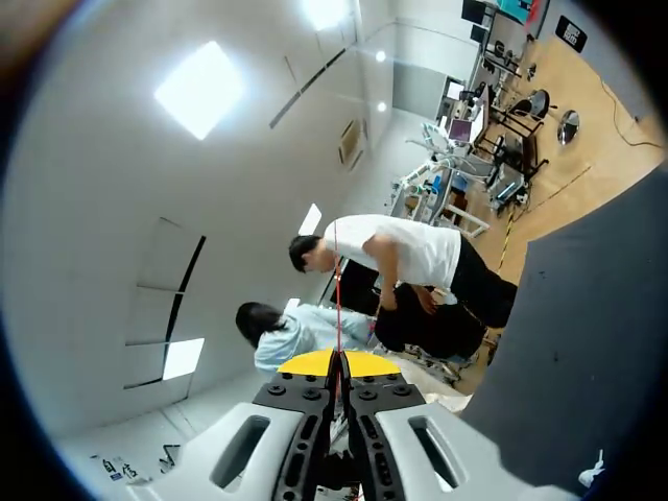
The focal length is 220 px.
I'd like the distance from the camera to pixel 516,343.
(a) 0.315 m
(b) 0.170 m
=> a
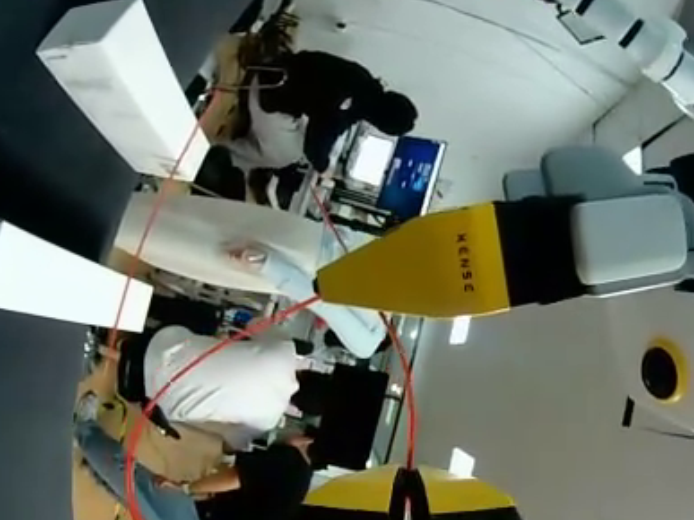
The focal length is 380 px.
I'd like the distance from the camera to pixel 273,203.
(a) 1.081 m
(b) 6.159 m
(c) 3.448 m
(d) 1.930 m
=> c
